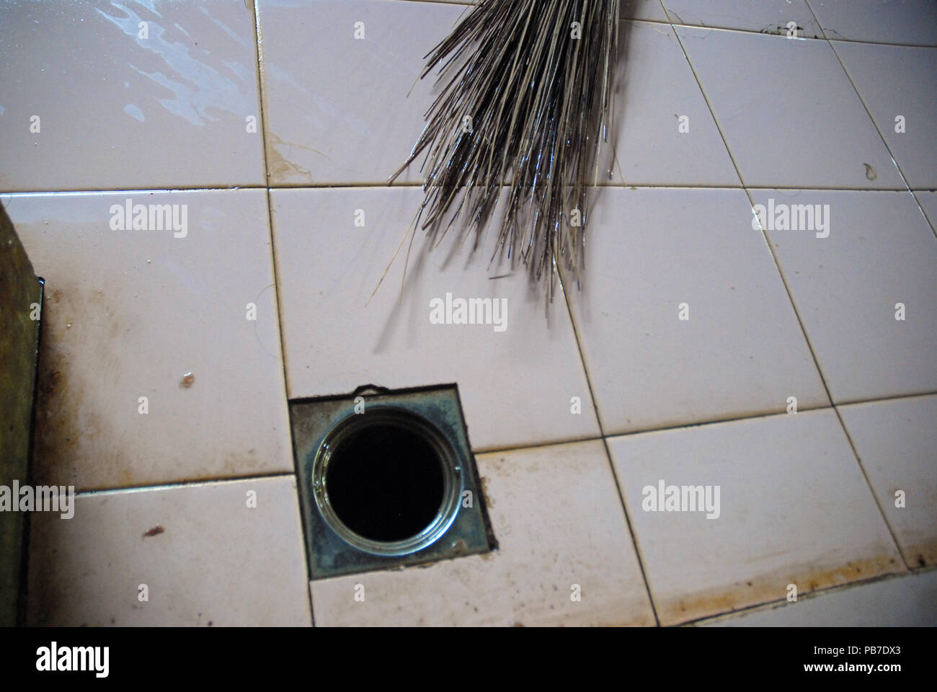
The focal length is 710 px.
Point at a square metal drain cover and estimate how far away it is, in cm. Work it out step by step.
Location: (387, 479)
Edge pixels: (290, 417), (494, 547)
Span in the image = √((494 − 290)² + (547 − 417)²) = 242 px
Physical span ≈ 14.6 cm
Depth = focal length × physical span / span in the image = 710 × 14.6 / 242 = 42.8 cm
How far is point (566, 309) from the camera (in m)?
0.474
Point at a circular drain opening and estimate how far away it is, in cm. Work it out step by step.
Location: (387, 481)
Edge pixels: (325, 438), (449, 524)
Span in the image = √((449 − 325)² + (524 − 438)²) = 151 px
Physical span ≈ 9.4 cm
Depth = focal length × physical span / span in the image = 710 × 9.4 / 151 = 44.2 cm
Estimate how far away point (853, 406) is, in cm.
49.4
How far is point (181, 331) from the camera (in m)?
0.420
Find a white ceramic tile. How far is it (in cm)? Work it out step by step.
Location: (527, 559)
Edge pixels: (317, 623), (623, 520)
Span in the image = √((623 − 317)² + (623 − 520)²) = 323 px
Physical span ≈ 18.5 cm
Depth = focal length × physical span / span in the image = 710 × 18.5 / 323 = 40.7 cm
